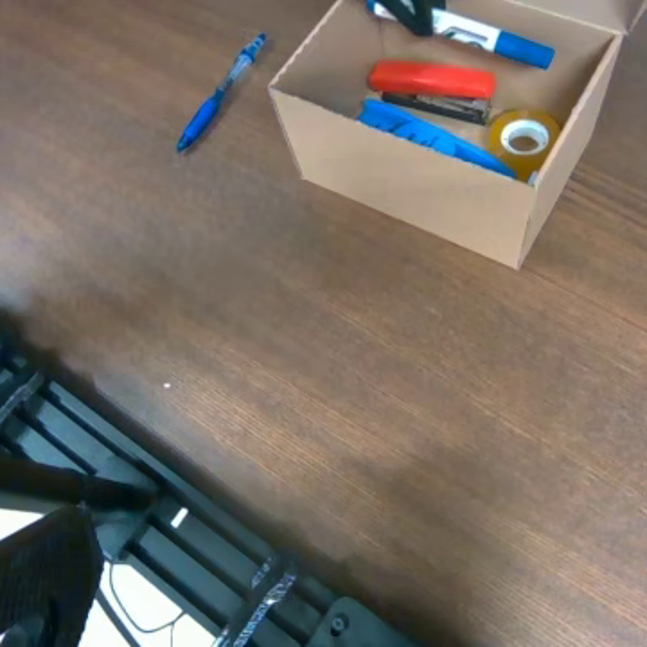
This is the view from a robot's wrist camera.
Which way should I jog the tool to line it up with the blue cap @ <514, 47>, left or right? Answer: right
Say whether the yellow tape roll is less than 960 millimeters from the pincer tips. Yes or no? Answer: yes
Distance, please: fingertips to the box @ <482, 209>. [millimeters] Answer: around 311 millimeters
in gripper frame, up/down to the blue cap @ <514, 47> (millimeters)? Answer: 77 millimeters up
How far does the blue cap @ <514, 47> lie from the point of view of this shot (millimeters)? Answer: around 405 millimeters
